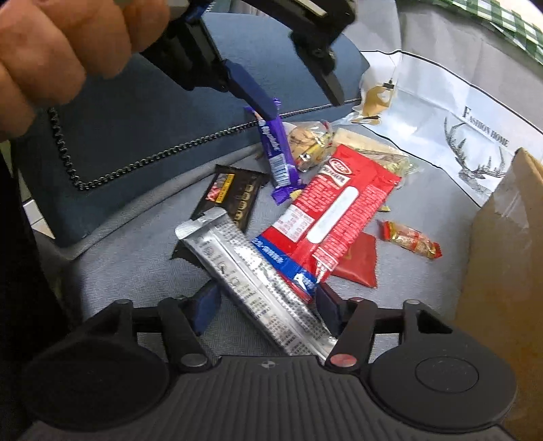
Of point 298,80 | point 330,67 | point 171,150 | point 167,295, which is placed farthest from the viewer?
point 298,80

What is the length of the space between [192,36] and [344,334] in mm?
172

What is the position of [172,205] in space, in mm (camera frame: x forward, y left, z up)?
(239, 96, 23)

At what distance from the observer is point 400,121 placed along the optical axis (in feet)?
1.525

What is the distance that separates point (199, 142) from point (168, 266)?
0.130 m

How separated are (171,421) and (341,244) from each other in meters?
0.171

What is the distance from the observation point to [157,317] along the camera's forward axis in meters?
0.082

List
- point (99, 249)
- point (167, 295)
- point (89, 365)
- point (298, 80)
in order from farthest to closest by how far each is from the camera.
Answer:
1. point (298, 80)
2. point (99, 249)
3. point (167, 295)
4. point (89, 365)

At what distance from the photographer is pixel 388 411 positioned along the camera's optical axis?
3.8cm

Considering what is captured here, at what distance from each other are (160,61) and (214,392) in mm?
175

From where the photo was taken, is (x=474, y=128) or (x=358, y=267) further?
(x=474, y=128)

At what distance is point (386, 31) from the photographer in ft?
1.232

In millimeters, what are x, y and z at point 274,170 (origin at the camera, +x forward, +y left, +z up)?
(254, -5, 59)

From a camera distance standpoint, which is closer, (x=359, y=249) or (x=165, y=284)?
(x=165, y=284)

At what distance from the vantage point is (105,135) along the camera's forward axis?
0.162 metres

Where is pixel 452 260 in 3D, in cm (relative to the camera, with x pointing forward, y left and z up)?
(22.3, -20.1, -3.5)

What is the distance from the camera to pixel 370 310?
8.6 cm

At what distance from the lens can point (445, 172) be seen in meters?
0.339

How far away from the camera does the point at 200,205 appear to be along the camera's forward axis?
23.9cm

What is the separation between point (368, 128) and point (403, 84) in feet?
0.576

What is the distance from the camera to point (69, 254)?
0.179m

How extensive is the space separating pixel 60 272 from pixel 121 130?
139 mm

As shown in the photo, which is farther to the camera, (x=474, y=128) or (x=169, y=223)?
(x=474, y=128)
